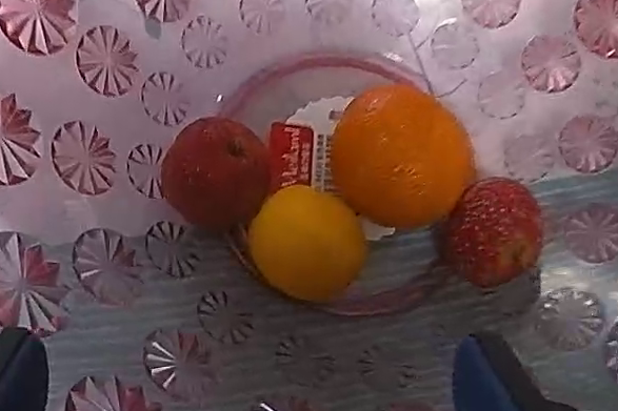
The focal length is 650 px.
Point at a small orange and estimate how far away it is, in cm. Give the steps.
Pixel: (401, 158)
Opposite edges: (341, 117), (457, 198)
Apparent span = sqrt((457 - 341)^2 + (198 - 117)^2) = 141 px
Physical span ≈ 4.3 cm
Depth = focal length * physical span / apparent span = 650 * 4.3 / 141 = 19.8 cm
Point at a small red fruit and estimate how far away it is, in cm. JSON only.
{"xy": [495, 229], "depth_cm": 18.8}
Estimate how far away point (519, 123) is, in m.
0.23
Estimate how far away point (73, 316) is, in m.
0.16
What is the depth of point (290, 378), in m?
0.18
